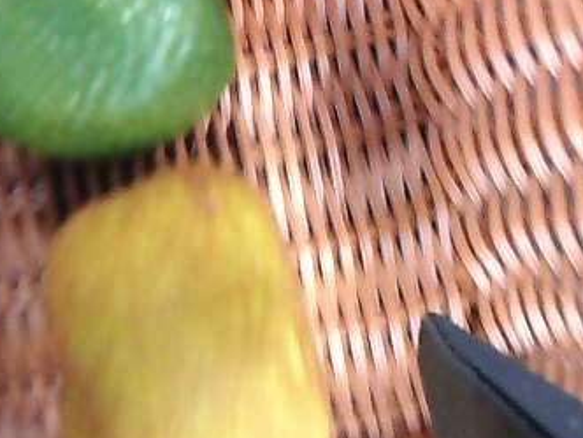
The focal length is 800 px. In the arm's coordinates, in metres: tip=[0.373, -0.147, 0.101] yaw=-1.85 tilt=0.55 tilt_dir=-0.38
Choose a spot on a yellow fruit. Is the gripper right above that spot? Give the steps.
Yellow fruit: at (188, 377)
Spot straight below the gripper: (183, 335)
Offset right in the image: about 0.001 m
Offset up in the image: about -0.007 m
Image right, in the arm's axes = (cos(yaw), sin(yaw)) = (cos(-1.85), sin(-1.85)) = (-0.276, -0.961)
Image up, in the arm's axes = (-sin(yaw), cos(yaw)) = (0.961, -0.276)
Move = offset right * image right + offset up * image up = 0.001 * (-0.276, -0.961) + (-0.007) * (0.961, -0.276) = (-0.007, 0.001) m
New position = tip + move = (0.373, -0.147) + (-0.007, 0.001) = (0.366, -0.146) m
Distance to move = sqrt((-0.007)^2 + 0.001^2) = 0.007 m
Lined up (within 0.02 m)? 0.007 < 0.02, so yes
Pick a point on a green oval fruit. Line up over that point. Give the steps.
Green oval fruit: at (30, 0)
Spot straight below the gripper: (183, 335)
Offset right in the image: about -0.028 m
Offset up in the image: about 0.060 m
Image right, in the arm's axes = (cos(yaw), sin(yaw)) = (cos(-1.85), sin(-1.85)) = (-0.276, -0.961)
Image up, in the arm's axes = (-sin(yaw), cos(yaw)) = (0.961, -0.276)
Move = offset right * image right + offset up * image up = -0.028 * (-0.276, -0.961) + 0.060 * (0.961, -0.276) = (0.065, 0.010) m
New position = tip + move = (0.373, -0.147) + (0.065, 0.010) = (0.438, -0.137) m
Distance to move = sqrt(0.065^2 + 0.010^2) = 0.066 m
Lined up before moving (within 0.02 m)? 0.066 >= 0.02, so no
